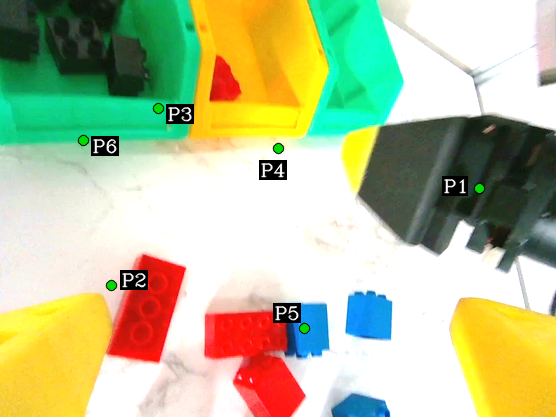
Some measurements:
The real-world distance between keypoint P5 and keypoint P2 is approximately 14.8 cm.
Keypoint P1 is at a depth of 14.0 cm.
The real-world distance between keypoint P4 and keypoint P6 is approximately 18.1 cm.
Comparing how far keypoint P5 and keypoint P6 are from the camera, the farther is keypoint P5.
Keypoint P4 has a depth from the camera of 34.7 cm.
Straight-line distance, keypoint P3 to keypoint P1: 19.8 cm.
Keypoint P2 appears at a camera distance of 22.9 cm.
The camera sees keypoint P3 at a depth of 23.2 cm.
